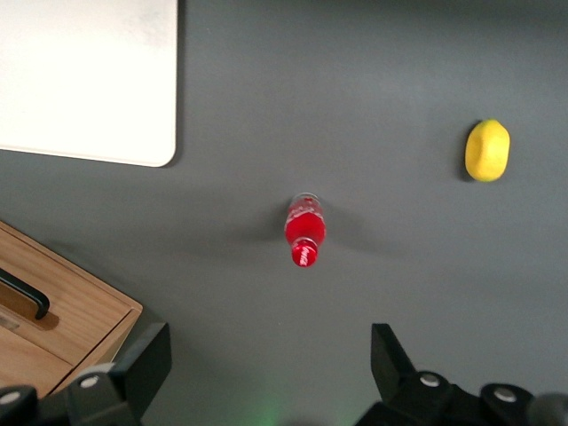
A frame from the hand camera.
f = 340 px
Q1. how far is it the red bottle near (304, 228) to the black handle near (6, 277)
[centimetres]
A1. roughly 41.2 centimetres

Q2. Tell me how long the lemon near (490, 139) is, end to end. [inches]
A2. roughly 3.4 inches

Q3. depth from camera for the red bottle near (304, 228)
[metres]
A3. roughly 0.404 metres

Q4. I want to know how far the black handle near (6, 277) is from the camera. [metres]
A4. roughly 0.460 metres

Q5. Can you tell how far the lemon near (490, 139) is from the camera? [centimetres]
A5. roughly 45.5 centimetres

